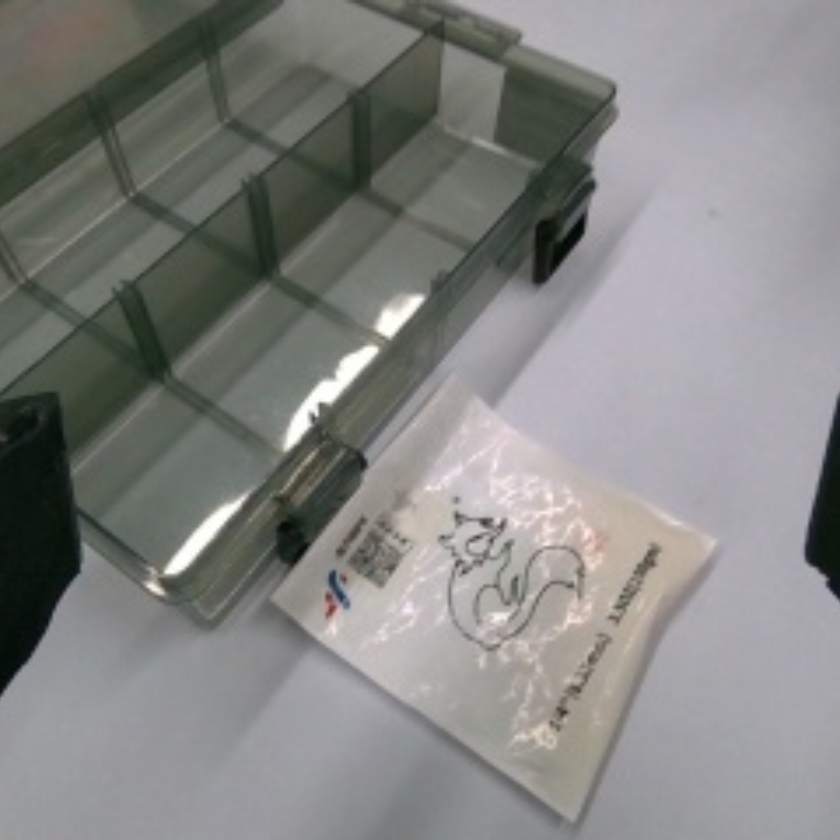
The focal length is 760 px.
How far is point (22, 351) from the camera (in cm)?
22.3
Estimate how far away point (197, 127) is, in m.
0.271
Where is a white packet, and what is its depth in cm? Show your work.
Pixel: (491, 579)
Edges: (420, 713), (589, 477)
Size in pixels = √((589 − 420)² + (713 − 477)²) = 290 px
Real size ≈ 7.5 cm
Depth = focal length × real size ÷ size in pixels = 760 × 7.5 ÷ 290 = 19.7 cm
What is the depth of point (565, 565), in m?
0.188
